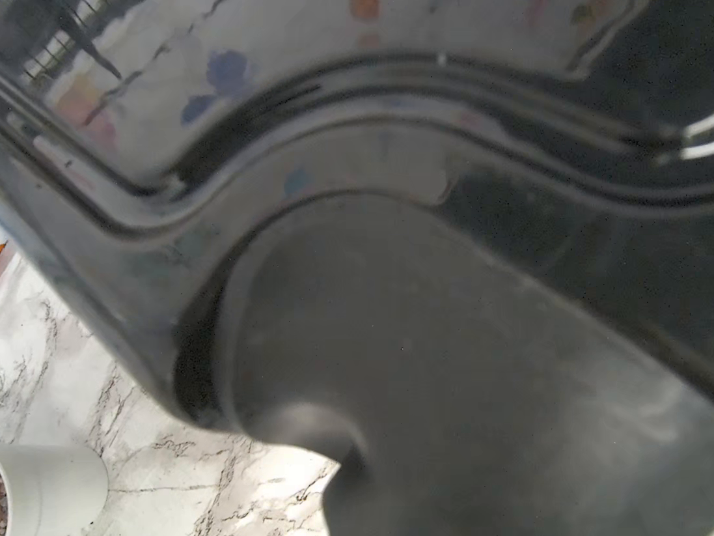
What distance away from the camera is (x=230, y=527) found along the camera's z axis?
33.8 cm

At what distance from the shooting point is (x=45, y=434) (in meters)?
0.414

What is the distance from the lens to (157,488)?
36.6 centimetres

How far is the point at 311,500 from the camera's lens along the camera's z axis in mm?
321

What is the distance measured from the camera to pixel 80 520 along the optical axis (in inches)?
14.24

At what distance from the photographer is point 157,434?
375 mm
